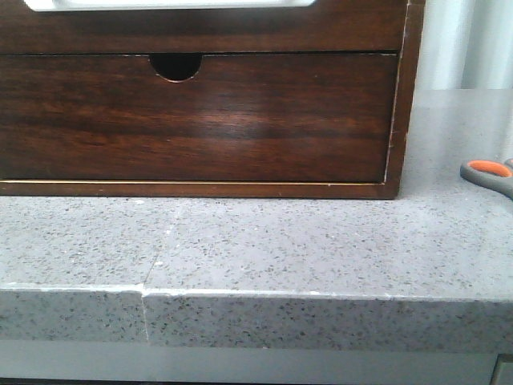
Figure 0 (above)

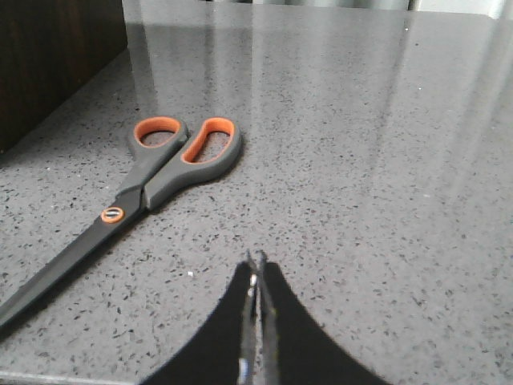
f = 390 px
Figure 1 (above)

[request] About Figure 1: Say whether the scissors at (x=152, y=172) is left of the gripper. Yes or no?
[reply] Yes.
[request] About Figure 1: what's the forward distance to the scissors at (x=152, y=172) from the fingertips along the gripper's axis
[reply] 12 cm.
